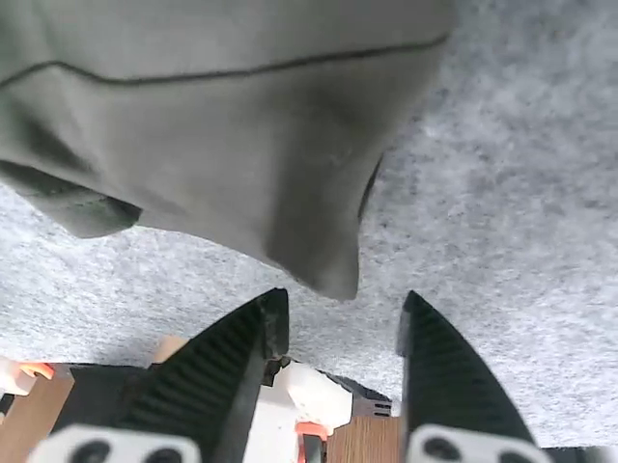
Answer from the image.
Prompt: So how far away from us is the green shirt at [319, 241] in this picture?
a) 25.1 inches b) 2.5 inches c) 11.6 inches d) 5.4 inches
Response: d

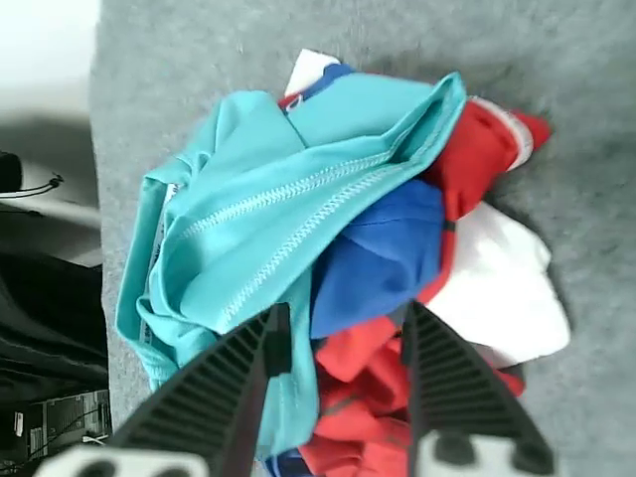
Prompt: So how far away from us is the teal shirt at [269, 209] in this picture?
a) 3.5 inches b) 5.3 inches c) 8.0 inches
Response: c

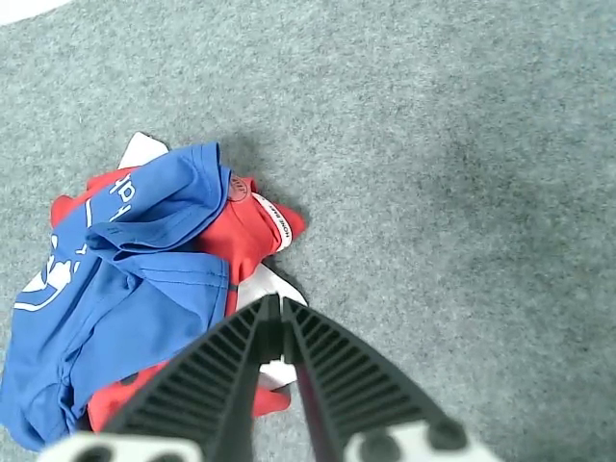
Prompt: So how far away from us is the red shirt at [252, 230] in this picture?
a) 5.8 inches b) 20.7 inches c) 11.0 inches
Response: c

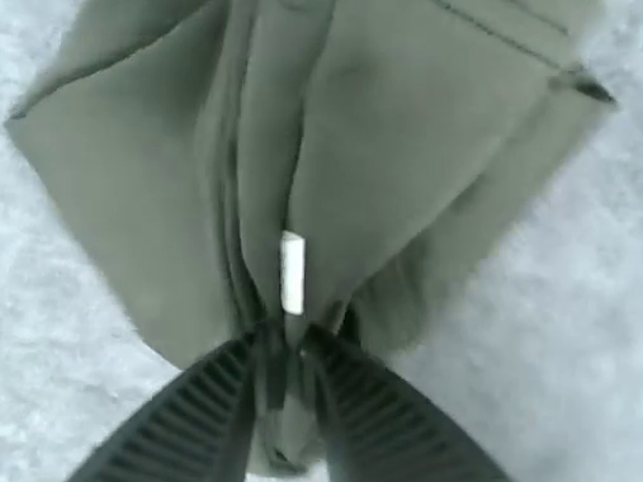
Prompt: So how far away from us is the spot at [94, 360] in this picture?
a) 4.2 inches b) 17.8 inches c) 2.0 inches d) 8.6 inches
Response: d

